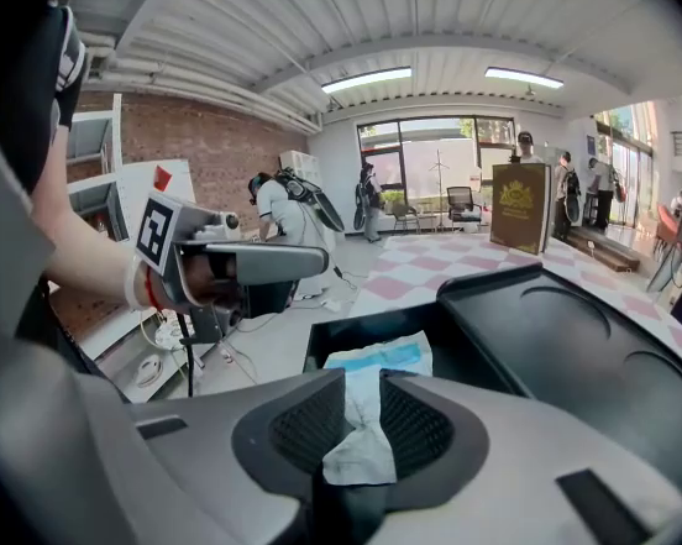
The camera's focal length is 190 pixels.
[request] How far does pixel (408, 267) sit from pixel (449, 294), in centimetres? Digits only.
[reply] 24.6
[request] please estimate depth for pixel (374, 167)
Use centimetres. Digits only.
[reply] 381.2
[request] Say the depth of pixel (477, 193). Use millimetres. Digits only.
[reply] 2994
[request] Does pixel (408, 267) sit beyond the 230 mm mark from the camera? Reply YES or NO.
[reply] YES.
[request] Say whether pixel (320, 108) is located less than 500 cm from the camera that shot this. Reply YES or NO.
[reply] YES.
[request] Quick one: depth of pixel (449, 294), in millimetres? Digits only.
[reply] 146
